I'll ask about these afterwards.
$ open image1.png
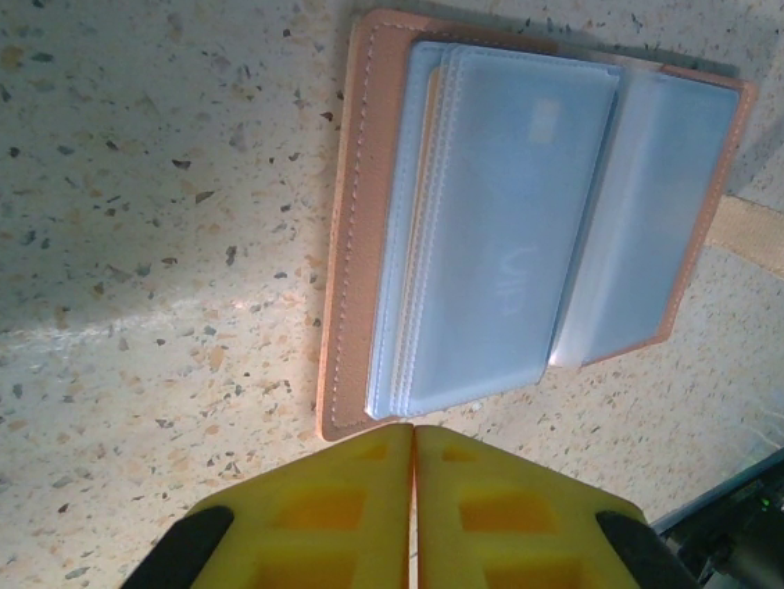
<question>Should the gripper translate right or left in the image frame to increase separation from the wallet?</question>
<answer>Left</answer>
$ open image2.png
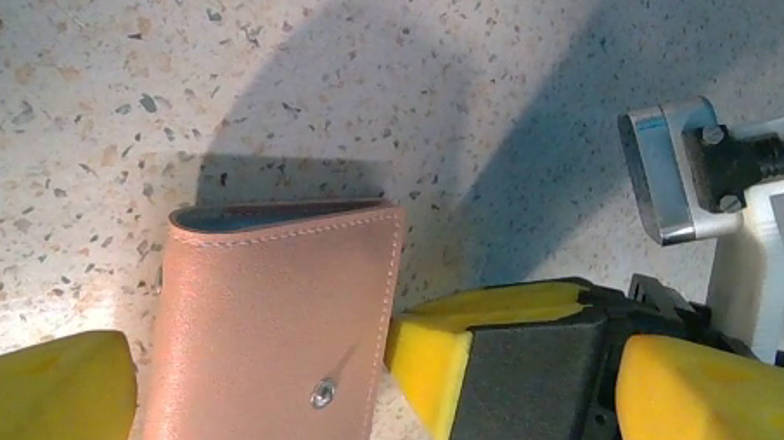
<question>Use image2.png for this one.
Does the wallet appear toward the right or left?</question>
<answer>Left</answer>
